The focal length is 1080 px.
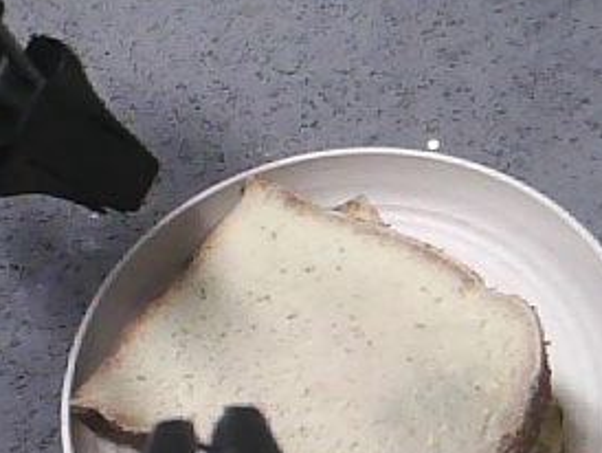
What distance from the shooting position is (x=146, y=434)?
352mm

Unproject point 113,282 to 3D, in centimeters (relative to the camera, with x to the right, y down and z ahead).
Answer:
(-7.2, 2.1, 40.9)

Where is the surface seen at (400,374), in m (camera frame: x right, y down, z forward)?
(0.030, 0.045, 0.335)

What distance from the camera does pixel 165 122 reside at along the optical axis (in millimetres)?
505

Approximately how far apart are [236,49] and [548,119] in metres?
0.155

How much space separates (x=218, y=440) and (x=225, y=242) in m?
0.283

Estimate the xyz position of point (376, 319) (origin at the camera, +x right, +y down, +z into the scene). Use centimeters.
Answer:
(2.4, 3.0, 34.9)

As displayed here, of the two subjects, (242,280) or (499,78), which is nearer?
(242,280)

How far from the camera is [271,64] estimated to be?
0.519m

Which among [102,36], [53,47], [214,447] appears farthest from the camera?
[102,36]

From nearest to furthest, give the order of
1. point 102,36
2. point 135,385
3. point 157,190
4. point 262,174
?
point 135,385, point 262,174, point 157,190, point 102,36

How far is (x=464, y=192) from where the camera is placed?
1.384ft

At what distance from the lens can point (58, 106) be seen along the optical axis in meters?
0.333

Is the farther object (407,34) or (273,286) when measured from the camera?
(407,34)

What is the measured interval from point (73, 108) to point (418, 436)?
0.480 feet

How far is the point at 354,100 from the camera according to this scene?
1.620 feet

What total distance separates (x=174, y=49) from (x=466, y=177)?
18.7cm

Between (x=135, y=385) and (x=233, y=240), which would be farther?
(x=233, y=240)

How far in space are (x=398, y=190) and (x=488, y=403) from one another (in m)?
0.131

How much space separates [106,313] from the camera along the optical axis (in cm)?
40.3

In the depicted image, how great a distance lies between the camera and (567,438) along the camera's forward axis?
1.195 feet

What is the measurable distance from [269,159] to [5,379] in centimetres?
14.8

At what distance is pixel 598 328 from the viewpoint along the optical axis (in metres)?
0.376
